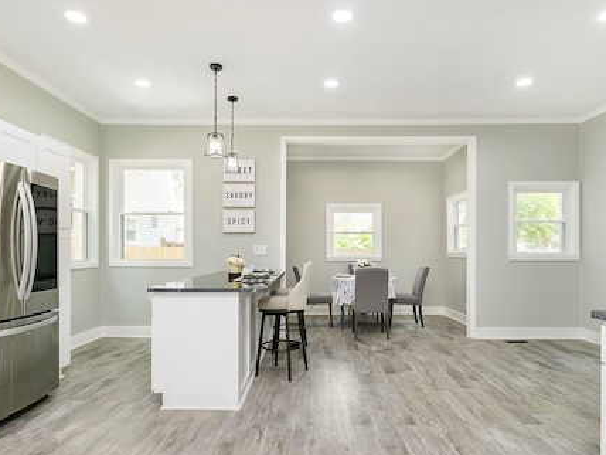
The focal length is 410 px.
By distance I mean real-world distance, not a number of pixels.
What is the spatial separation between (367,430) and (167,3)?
10.5ft

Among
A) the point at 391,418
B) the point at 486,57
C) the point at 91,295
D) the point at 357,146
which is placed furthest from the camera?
the point at 357,146

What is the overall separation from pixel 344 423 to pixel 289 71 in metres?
3.11

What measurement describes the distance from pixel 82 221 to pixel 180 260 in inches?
50.2

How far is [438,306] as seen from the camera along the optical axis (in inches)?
296

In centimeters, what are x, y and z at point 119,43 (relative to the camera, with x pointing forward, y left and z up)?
(343, 152, 152)

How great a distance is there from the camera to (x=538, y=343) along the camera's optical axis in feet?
16.5

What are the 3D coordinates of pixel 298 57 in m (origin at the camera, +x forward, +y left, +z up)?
(3.68, 0.04, 1.50)

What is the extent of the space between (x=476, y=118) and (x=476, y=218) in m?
1.31

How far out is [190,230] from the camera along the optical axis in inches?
210

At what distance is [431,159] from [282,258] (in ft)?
12.7

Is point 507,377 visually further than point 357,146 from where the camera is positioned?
No

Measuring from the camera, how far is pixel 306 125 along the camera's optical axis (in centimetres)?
545

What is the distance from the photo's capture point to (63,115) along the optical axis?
181 inches

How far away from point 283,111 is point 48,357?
3.61 m

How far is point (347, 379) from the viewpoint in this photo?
145 inches

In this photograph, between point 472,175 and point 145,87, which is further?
point 472,175

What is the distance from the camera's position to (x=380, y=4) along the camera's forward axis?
289cm

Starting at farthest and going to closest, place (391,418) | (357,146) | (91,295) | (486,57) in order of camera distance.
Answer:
(357,146), (91,295), (486,57), (391,418)

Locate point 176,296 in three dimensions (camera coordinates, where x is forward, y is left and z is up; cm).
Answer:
(299, 94, -52)

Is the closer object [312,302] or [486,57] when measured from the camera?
[486,57]

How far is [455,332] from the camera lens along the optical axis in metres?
5.81

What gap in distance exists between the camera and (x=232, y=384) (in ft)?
9.78
